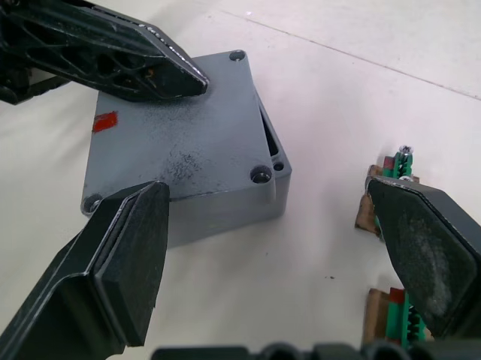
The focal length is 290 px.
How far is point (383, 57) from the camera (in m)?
0.220
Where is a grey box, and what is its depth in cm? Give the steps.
Pixel: (211, 145)
Edge pixels: (85, 180), (272, 127)
Size in pixels = sqrt((272 - 85)^2 + (180 - 127)^2) = 194 px
True size: about 8.1 cm
Depth = focal length * true size / size in pixels = 290 * 8.1 / 194 = 12.1 cm
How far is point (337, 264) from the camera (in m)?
0.142
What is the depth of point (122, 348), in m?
0.068
